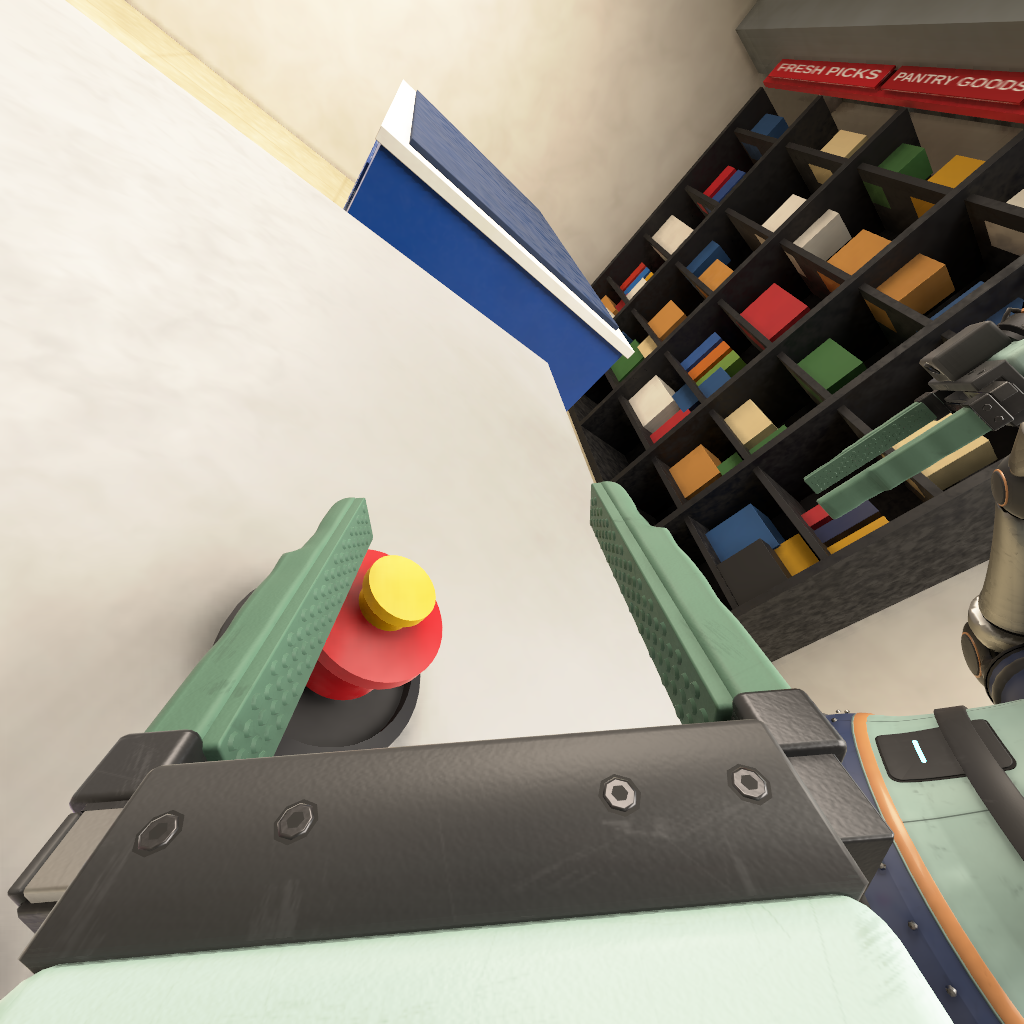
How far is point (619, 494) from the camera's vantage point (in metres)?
0.153

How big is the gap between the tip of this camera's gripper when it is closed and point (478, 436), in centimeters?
29.7

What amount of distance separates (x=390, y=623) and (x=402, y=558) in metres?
0.027

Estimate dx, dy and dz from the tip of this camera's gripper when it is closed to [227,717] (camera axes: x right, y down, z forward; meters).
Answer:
(-0.037, 0.036, -0.090)

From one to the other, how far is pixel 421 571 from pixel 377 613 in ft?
0.086

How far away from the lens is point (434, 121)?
164.3 centimetres

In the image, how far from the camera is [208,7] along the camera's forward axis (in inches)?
126.49

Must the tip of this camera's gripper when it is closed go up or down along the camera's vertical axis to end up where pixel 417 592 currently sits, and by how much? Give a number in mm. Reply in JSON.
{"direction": "down", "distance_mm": 31}

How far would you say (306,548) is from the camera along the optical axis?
12.9cm

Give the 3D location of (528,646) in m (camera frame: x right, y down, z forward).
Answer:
(0.011, 0.092, 0.310)

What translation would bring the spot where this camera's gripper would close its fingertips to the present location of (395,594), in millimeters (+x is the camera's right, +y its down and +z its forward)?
(-30, 30, -5)

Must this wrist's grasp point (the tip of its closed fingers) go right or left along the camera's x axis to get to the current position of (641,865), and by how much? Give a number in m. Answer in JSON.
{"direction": "right", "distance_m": 0.025}

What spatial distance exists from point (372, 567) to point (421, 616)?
0.083 ft

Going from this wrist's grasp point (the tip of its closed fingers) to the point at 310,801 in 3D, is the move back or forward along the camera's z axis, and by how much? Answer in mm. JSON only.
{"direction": "back", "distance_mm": 114}

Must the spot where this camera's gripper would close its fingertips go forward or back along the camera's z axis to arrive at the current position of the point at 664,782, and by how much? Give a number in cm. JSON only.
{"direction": "back", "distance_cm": 11.4}

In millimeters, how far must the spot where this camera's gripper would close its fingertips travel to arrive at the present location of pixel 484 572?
167

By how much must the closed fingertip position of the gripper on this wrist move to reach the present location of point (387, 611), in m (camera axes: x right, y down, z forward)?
(-0.032, 0.035, -0.010)

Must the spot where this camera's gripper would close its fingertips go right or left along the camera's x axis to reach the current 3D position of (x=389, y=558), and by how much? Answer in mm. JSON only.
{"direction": "left", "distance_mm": 35}

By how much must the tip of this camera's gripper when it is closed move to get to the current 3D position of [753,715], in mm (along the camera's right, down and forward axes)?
(50, 33, -96)

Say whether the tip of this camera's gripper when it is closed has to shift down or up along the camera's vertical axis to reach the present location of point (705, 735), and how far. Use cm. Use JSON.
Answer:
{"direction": "down", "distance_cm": 2.9}
